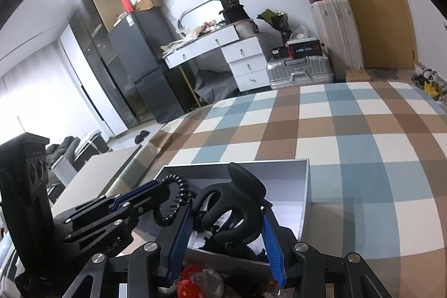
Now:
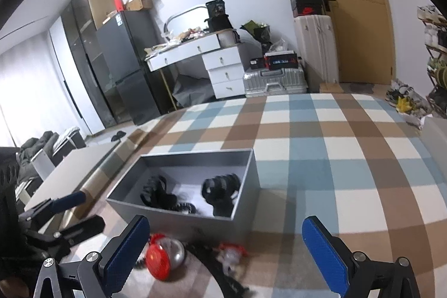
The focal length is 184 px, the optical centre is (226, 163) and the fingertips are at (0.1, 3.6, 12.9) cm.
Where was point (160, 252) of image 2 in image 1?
[195, 288]
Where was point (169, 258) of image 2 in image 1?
[206, 294]
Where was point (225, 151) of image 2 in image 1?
[272, 159]
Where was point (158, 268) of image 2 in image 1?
out of view
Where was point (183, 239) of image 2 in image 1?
[223, 271]
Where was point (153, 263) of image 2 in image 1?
out of view
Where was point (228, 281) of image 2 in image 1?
out of view
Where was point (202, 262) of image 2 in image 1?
out of view
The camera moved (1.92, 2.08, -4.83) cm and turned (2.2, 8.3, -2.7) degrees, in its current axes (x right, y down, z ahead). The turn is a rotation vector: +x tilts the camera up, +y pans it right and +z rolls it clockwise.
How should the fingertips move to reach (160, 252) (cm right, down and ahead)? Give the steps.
In image 1: (195, 288)
Lens distortion: too large to triangulate
Depth ~ 17.2 cm
Right of the camera ~ -7.1 cm
Down from the camera ~ 9.6 cm
Offset = (right, down, depth) - fingertips = (-7.1, 9.6, 17.2) - (0.1, 3.6, 12.9) = (-7.2, 6.0, 4.3) cm
If I closed now, would that point be between the fingertips? no
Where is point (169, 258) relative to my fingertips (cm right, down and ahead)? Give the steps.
In image 1: (206, 294)
Lens distortion: too large to triangulate
Depth ~ 18.1 cm
Right of the camera ~ -6.5 cm
Down from the camera ~ 10.8 cm
Offset = (right, down, depth) - fingertips = (-6.5, 10.8, 18.1) - (0.1, 3.6, 12.9) = (-6.6, 7.2, 5.2) cm
If I closed now, would that point be between the fingertips? no
